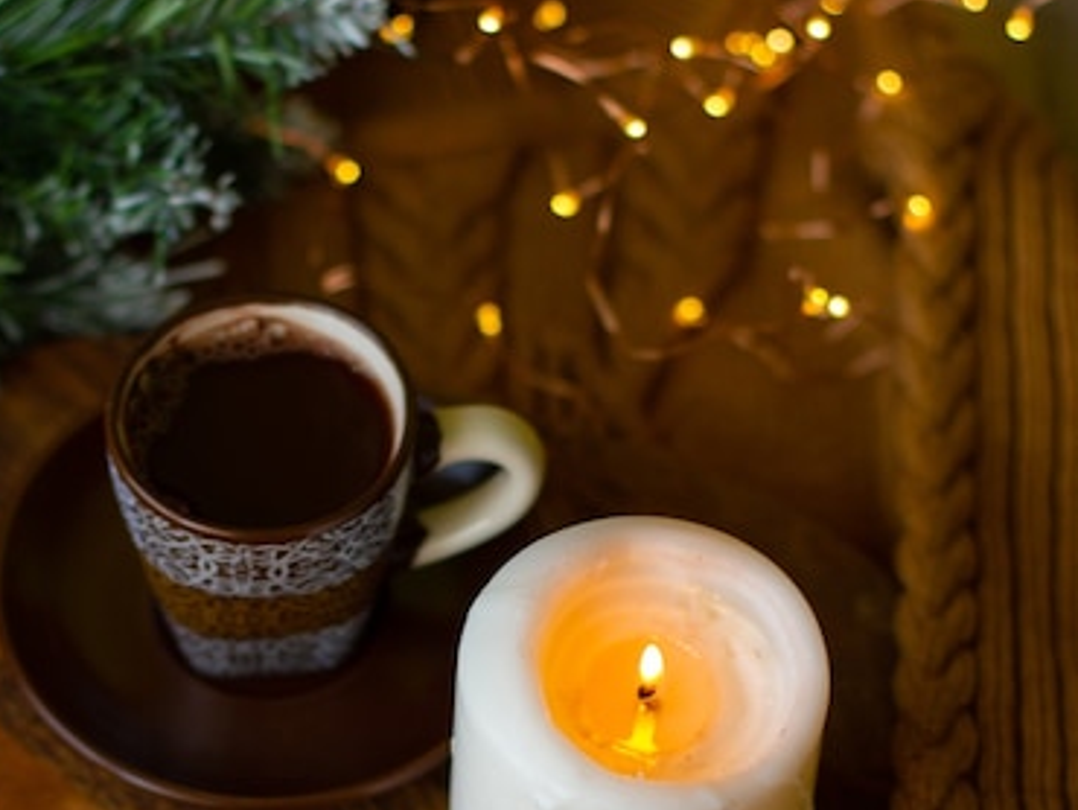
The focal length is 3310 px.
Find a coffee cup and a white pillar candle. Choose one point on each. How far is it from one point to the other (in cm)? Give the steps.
Coffee cup: at (292, 482), depth ≈ 67.3 cm
White pillar candle: at (630, 779), depth ≈ 60.4 cm
Difference in the image plane ≈ 8.8 cm
Depth difference = 67.3 - 60.4 = 6.9 cm
Distance = sqrt(difference in the image plane^2 + depth difference^2) = sqrt(8.8^2 + 6.9^2) = 11.2 cm
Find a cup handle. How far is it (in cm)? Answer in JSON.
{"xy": [485, 493], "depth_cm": 68.7}
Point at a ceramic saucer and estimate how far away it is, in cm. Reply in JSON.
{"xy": [199, 718], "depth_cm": 70.1}
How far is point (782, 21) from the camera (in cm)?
81.1
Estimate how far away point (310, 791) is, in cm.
69.0
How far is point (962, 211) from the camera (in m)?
0.770
